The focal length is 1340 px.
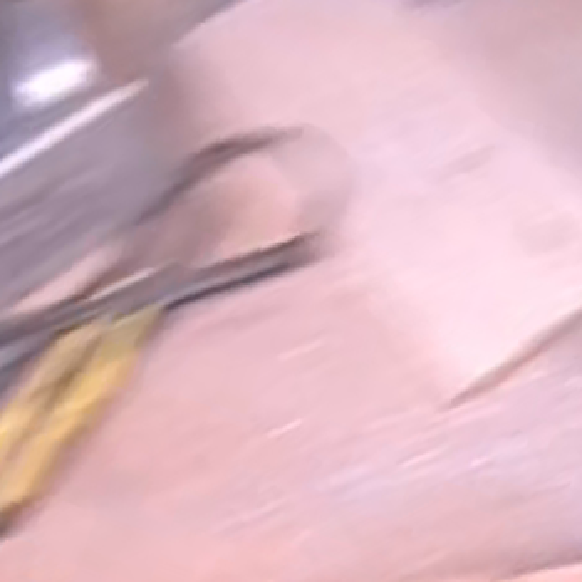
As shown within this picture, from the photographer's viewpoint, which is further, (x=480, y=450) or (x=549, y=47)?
(x=549, y=47)

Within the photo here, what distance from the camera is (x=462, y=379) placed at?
624mm

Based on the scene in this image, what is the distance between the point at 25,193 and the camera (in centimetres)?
62.9

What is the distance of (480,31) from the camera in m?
0.69

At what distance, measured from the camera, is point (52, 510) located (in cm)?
62.9

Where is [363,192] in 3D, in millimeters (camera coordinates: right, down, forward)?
(35, -48, 657)

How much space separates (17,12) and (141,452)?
22.7 cm

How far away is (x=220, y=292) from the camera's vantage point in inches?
25.69

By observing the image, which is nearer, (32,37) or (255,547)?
(255,547)

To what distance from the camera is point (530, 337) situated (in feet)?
2.05

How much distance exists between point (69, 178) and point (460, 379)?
204 millimetres

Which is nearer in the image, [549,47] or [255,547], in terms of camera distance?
[255,547]

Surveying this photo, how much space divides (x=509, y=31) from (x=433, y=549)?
0.27m

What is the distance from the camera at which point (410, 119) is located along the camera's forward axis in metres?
0.67

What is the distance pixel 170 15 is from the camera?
0.71m

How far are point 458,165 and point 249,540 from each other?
0.21m

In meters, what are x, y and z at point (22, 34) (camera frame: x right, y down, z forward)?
(-0.132, -0.128, 0.688)

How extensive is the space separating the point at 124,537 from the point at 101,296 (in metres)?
0.12

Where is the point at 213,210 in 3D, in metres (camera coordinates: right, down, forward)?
(-0.037, -0.040, 0.672)

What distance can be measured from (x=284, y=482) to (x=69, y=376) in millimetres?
113

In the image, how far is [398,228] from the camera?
650mm
